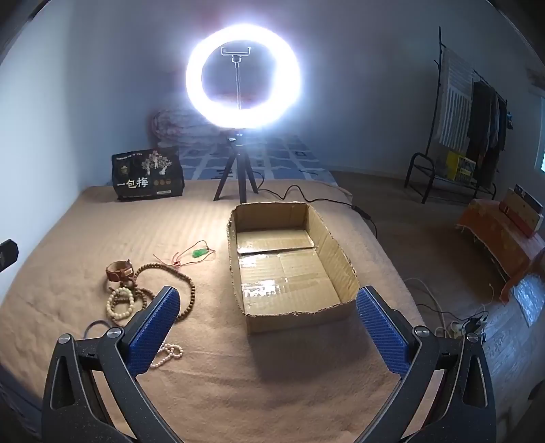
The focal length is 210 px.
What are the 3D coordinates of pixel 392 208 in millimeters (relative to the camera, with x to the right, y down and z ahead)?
(896, -133, 1319)

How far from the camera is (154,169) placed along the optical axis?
544 mm

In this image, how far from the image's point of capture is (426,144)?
1.584m

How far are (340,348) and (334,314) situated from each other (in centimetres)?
5.6

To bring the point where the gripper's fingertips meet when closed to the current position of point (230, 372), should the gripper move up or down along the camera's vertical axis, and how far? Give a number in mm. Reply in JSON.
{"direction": "down", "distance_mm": 149}

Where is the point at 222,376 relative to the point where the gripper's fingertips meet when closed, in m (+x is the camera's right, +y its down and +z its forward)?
(-0.059, 0.153, 0.083)

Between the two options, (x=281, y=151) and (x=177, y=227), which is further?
(x=281, y=151)

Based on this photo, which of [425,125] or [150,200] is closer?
[150,200]

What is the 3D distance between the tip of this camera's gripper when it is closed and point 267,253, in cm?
27.2

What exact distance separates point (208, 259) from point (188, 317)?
0.129 metres

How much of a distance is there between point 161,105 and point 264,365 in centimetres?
143.3

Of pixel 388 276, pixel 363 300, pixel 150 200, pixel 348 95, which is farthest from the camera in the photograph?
pixel 348 95

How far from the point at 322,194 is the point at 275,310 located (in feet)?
1.463

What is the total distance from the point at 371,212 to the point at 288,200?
0.893 metres

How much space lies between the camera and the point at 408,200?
1.440 m

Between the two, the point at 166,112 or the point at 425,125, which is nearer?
the point at 166,112

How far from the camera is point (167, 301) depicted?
90 mm

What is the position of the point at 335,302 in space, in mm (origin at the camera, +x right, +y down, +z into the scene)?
(106, 121, 307)

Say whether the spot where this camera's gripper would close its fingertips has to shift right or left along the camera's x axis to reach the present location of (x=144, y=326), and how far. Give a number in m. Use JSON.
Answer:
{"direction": "left", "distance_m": 0.052}

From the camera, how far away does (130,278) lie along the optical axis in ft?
1.022

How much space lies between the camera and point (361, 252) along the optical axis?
425 millimetres

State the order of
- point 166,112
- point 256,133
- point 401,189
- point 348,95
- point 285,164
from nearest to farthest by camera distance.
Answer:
point 285,164 → point 166,112 → point 256,133 → point 348,95 → point 401,189

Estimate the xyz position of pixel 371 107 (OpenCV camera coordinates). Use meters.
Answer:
(0.899, -1.037, 1.450)

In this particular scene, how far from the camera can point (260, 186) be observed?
2.177ft

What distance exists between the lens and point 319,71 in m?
1.315

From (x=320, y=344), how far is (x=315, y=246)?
0.663ft

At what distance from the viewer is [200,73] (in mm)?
376
